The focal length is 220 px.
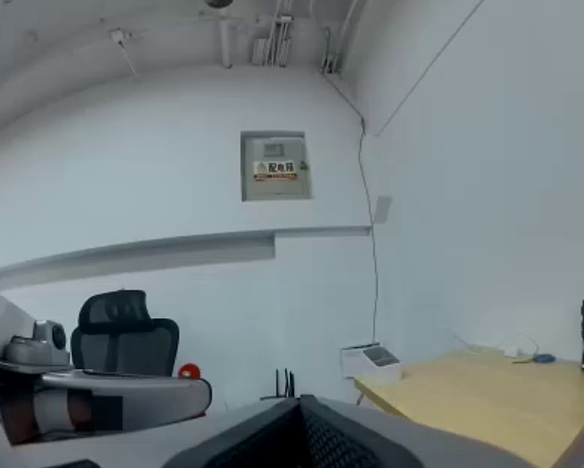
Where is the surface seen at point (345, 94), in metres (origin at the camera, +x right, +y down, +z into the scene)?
(0.447, -1.220, 1.861)

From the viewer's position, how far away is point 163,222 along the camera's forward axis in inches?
53.09

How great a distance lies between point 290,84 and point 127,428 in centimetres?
225.0

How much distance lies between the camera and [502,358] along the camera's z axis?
519mm

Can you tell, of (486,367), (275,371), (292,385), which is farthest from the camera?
(275,371)

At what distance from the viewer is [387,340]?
1305 millimetres

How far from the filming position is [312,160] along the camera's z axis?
62.97 inches

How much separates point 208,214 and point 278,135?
79.2 centimetres

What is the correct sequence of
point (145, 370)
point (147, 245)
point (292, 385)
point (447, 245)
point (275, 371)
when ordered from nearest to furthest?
point (145, 370), point (447, 245), point (292, 385), point (275, 371), point (147, 245)

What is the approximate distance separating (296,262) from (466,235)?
94.2 centimetres

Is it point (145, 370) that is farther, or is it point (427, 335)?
point (427, 335)

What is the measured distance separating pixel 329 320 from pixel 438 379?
2.807 ft

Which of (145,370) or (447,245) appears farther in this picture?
(447,245)

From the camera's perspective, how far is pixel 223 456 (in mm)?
44

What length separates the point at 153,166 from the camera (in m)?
1.473

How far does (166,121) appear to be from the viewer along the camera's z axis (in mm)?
1607

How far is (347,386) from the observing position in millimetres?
1202

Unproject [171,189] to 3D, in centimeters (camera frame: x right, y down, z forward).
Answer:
(-79.1, -31.7, 142.6)

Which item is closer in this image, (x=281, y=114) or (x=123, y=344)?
(x=123, y=344)

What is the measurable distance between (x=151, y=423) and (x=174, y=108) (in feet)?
6.931

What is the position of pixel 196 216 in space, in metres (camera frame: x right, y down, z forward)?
(-0.593, -0.125, 1.379)

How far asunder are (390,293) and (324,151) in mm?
1103

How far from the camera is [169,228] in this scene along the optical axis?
133.8 centimetres
